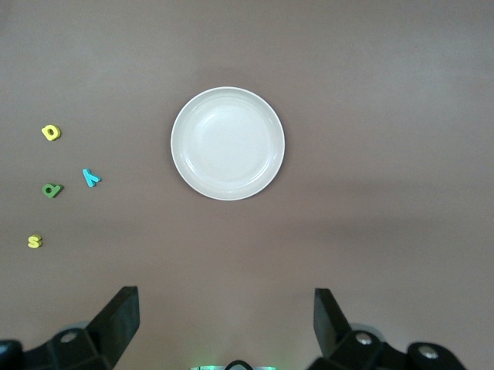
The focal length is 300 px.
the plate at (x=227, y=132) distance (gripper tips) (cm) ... 40.4
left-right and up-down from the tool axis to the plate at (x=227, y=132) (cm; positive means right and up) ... [-2.4, 11.1]
